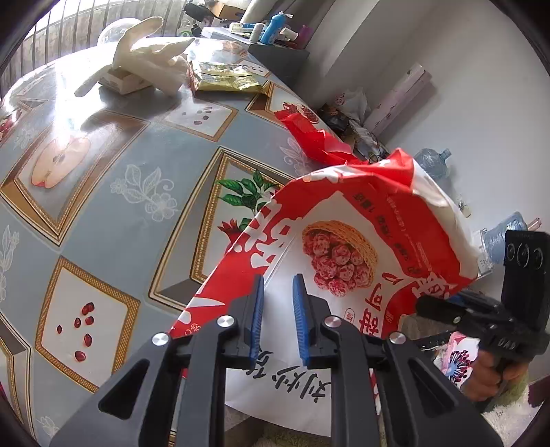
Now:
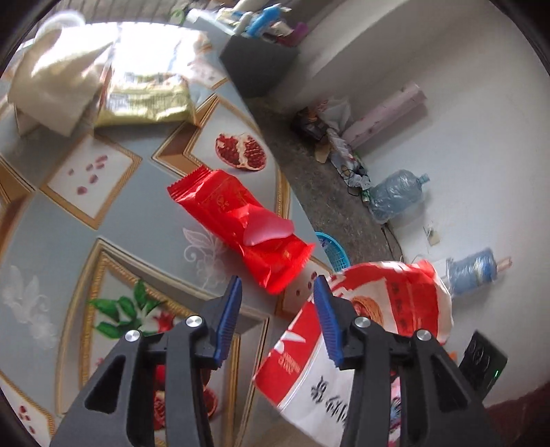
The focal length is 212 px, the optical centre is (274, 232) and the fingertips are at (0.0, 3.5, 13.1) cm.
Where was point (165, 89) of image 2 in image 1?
[238, 73]
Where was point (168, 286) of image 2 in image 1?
[277, 176]
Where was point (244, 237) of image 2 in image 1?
[325, 148]
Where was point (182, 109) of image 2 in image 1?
[256, 84]
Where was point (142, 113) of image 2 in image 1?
[228, 85]
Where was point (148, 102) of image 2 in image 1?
[229, 80]
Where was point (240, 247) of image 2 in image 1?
[322, 150]
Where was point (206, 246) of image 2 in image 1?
[297, 157]
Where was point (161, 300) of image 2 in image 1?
[274, 182]
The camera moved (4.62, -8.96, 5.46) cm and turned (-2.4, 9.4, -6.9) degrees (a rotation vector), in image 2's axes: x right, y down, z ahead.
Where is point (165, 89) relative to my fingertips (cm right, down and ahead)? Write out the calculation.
In image 1: (238, 73)
Lens distortion: too large to triangulate
Depth by eye ≈ 14.7 cm
Right of the camera ≈ -10.3 cm
Down from the camera ≈ -13.4 cm
Offset = (right, down, depth) − fingertips = (-10.3, -13.4, 14.7) − (0.0, 3.5, 13.1) = (-10.3, -16.9, 1.6) cm
Would closing now pinch that exact spot? no
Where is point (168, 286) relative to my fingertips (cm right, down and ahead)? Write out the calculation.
In image 1: (277, 176)
Lens distortion: significant, but it mostly cancels in the depth
Corrected for the turn = (277, 176) rotated by (2.4, -9.4, 6.9) degrees = (249, 165)
Parallax in y = 165 − 286 = -121 px
Pixels from centre = 165 − 232 = -67 px
Depth = (focal length × move down − pixels from centre × move ahead) / parallax = (212 × (-8.96) − (-67) × 5.46) / (-121) = (-1899.52 − (-365.82)) / (-121) = -1533.7 / (-121) = 12.7 cm
Right of the camera ≈ -7.2 cm
Down from the camera ≈ 3.7 cm
Offset = (right, down, depth) − fingertips = (-7.2, 3.7, 12.7) − (0.0, 3.5, 13.1) = (-7.2, 0.2, -0.4) cm
Would closing now pinch that exact spot? no
